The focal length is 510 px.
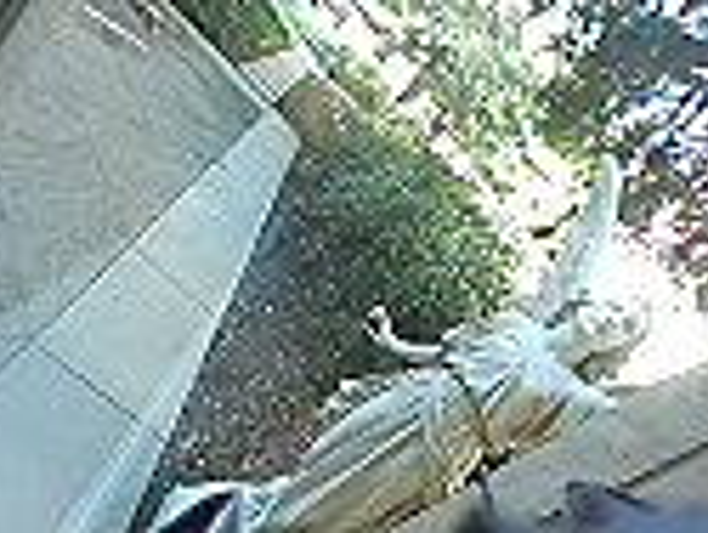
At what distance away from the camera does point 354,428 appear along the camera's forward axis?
1.200 m

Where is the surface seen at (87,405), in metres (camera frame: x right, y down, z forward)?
(-0.671, 0.350, 1.265)

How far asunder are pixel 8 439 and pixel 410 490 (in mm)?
962

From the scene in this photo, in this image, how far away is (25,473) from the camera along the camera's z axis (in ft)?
3.911

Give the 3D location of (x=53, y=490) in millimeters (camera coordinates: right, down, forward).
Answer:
(-725, 542, 1209)

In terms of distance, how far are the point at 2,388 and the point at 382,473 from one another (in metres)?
0.926

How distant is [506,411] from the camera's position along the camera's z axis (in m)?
1.216

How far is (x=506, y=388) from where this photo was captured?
3.959 feet

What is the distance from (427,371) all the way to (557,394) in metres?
0.314

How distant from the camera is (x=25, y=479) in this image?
46.84 inches

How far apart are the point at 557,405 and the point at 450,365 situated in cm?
28.0

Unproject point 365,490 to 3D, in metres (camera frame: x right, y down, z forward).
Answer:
(0.025, 0.522, 1.190)

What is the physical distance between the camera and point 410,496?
4.001 ft

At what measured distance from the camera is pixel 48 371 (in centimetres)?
124.9

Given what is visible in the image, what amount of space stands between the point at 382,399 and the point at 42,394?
0.837 m

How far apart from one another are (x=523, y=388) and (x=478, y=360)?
140mm

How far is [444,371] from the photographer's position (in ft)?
3.837

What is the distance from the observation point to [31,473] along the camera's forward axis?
119.8 centimetres
